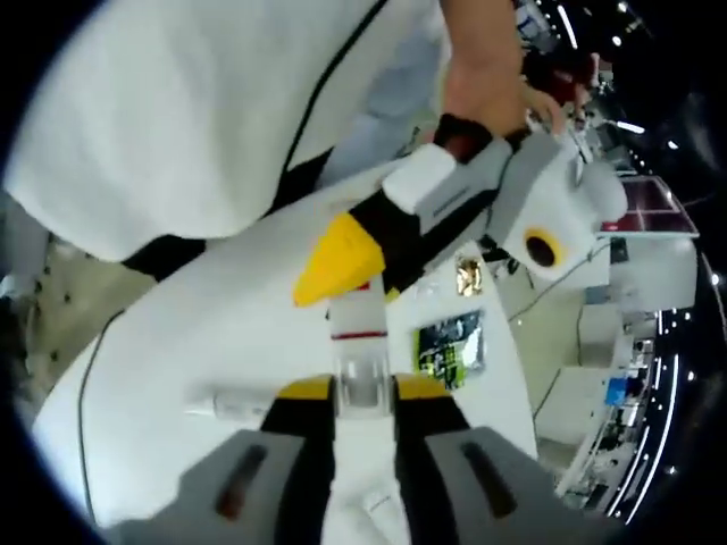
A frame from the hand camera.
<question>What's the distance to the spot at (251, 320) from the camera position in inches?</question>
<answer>approx. 9.0 inches</answer>
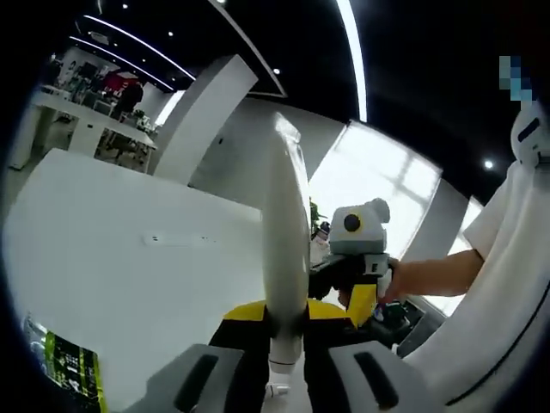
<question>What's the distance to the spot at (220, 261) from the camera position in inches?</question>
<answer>approx. 20.9 inches</answer>
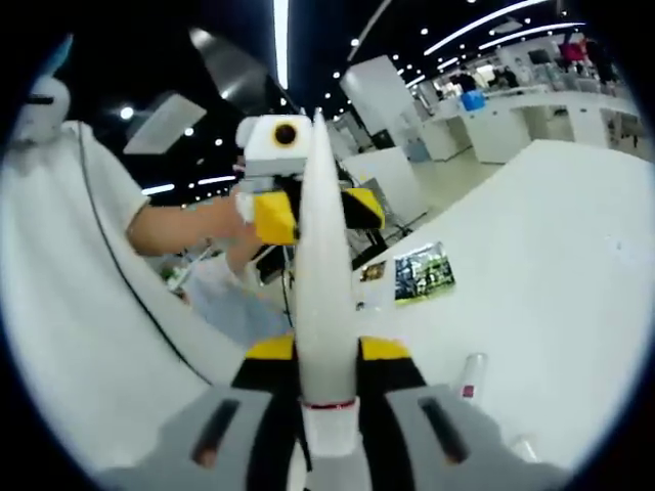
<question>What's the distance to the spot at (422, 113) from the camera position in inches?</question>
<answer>approx. 118.3 inches</answer>
